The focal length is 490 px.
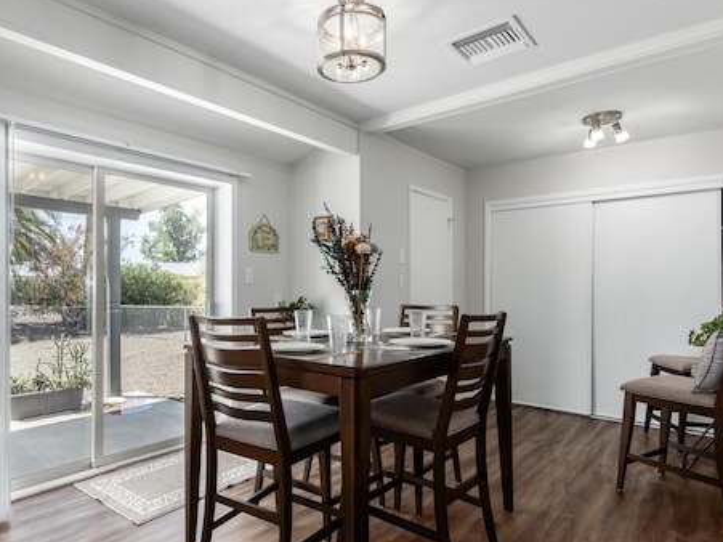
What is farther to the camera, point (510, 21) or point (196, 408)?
point (510, 21)

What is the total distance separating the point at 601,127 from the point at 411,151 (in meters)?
1.37

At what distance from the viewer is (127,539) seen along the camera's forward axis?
2057 mm

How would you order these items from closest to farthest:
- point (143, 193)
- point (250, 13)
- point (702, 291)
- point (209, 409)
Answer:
point (209, 409), point (250, 13), point (143, 193), point (702, 291)

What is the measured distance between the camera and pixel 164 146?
305 cm

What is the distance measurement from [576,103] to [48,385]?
3.66m

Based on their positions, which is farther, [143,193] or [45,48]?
[143,193]

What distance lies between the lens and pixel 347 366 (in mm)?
1638

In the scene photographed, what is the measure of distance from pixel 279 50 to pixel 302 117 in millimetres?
640

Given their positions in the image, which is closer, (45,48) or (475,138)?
(45,48)

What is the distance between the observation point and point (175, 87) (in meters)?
2.40

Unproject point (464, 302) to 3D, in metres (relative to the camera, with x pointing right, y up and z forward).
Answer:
(0.98, -0.31, 4.99)

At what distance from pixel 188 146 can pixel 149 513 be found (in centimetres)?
222

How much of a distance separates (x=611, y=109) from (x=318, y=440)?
2969 mm

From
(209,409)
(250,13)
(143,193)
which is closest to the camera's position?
(209,409)

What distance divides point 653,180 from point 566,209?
64 centimetres

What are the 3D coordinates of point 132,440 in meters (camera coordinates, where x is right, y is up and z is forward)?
(-1.49, -1.10, 3.03)

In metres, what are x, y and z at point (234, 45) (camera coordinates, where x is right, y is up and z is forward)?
(-0.65, 1.14, 2.48)

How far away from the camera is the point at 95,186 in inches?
112

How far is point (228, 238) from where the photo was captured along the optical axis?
3477 millimetres

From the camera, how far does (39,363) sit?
2.60 metres

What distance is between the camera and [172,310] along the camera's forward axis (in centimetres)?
325

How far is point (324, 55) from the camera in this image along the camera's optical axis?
6.62 ft
